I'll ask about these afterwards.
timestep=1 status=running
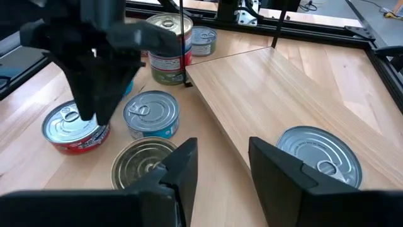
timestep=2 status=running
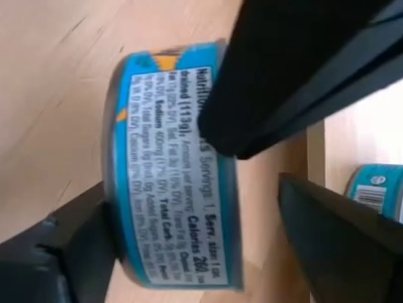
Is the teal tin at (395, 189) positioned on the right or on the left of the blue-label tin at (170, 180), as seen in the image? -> right
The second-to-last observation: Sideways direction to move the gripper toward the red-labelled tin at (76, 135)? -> left
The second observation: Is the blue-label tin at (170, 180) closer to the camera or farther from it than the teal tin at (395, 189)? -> closer
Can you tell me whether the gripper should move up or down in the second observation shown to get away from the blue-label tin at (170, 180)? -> down
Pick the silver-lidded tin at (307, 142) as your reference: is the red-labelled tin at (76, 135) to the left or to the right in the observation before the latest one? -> left
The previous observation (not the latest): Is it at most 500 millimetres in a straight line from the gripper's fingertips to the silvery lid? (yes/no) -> yes
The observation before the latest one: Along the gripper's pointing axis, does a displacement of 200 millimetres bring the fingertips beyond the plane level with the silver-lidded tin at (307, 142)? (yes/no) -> yes
